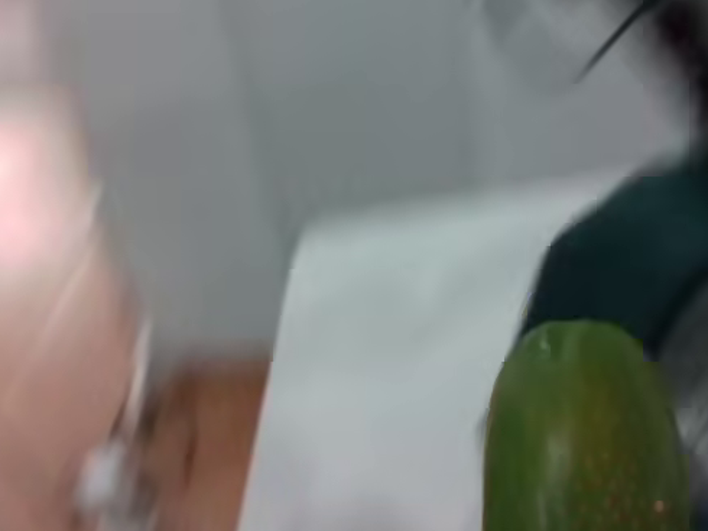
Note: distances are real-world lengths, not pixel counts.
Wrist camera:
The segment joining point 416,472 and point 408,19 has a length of 0.83 m.
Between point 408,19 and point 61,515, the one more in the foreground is point 408,19.
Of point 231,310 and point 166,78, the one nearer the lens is point 166,78.
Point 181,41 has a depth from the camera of 1.25 m.
